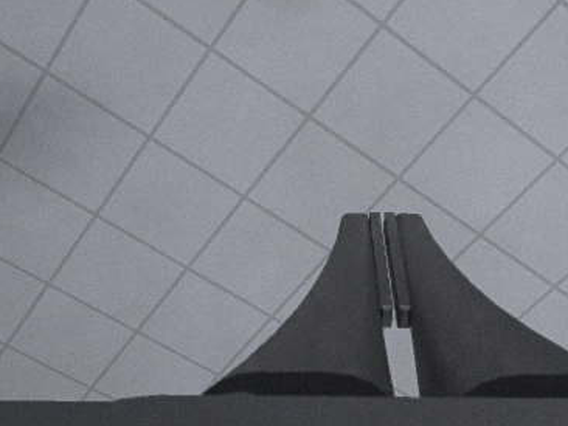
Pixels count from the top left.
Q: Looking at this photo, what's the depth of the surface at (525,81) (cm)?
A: 22.3
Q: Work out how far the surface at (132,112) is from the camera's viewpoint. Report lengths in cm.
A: 23.9
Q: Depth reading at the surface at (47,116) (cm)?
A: 24.2
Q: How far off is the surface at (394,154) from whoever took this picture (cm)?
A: 24.1
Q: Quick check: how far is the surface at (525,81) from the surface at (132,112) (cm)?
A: 14.1
